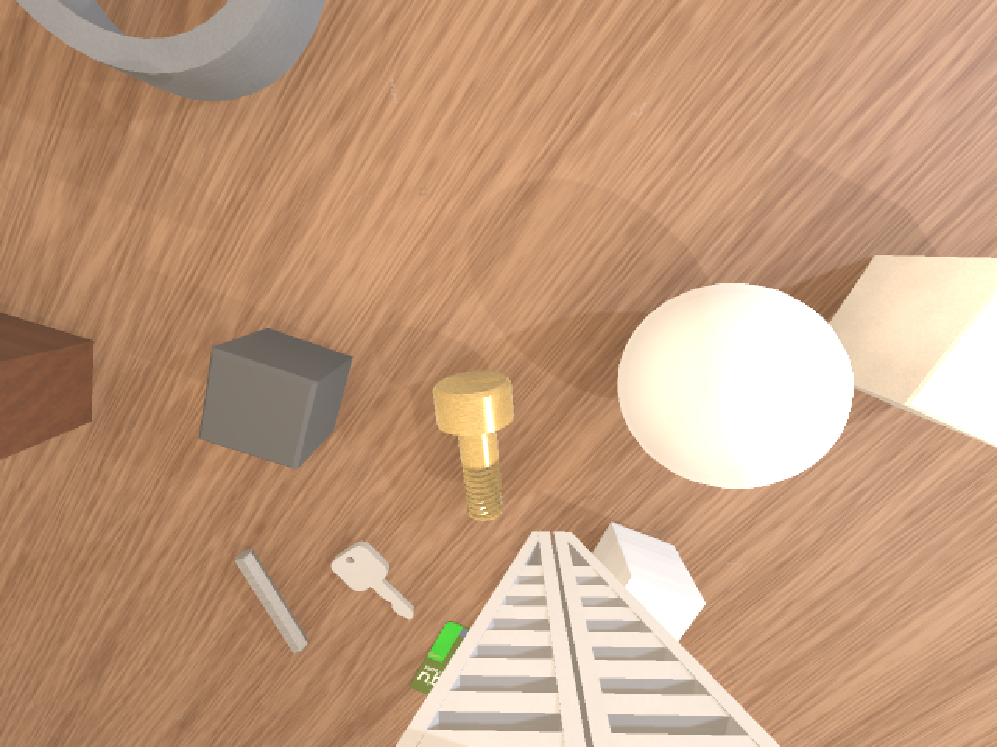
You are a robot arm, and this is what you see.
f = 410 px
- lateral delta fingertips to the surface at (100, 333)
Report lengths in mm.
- 178 mm to the left
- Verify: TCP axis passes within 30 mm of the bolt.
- yes
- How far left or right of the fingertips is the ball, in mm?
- 50 mm to the right
